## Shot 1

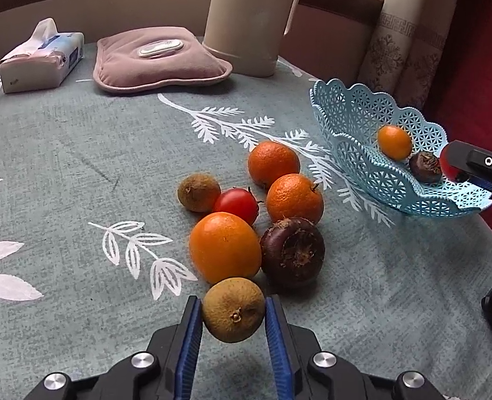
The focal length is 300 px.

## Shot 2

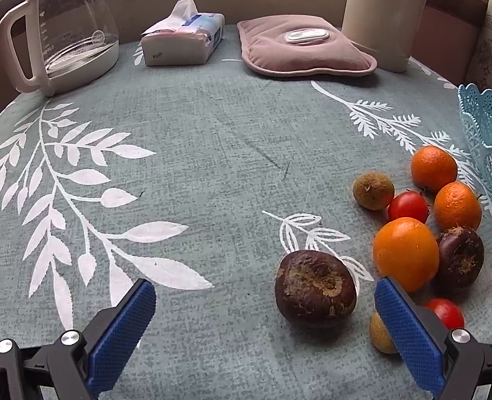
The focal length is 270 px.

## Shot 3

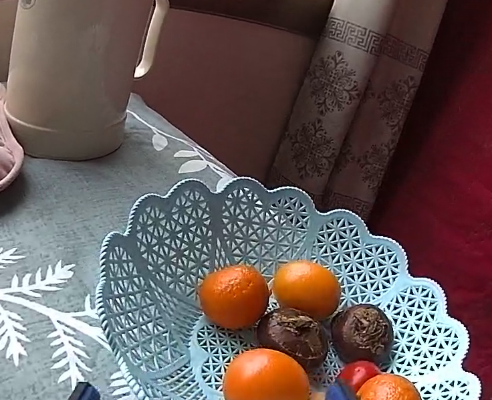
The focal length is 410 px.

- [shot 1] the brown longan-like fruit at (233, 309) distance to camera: 10.9 cm.
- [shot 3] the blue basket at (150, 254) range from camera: 22.7 cm.
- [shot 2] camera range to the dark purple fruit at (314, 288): 11.5 cm.
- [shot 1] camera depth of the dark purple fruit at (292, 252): 16.2 cm.
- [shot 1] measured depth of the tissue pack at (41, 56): 27.3 cm.
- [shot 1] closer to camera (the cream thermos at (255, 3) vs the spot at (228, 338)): The spot at (228, 338).
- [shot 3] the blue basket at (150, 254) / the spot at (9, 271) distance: 9.0 cm.
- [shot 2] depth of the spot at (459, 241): 12.1 cm.
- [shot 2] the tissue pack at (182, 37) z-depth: 30.1 cm.
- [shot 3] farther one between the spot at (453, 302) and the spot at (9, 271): The spot at (453, 302).
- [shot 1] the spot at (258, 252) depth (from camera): 15.5 cm.
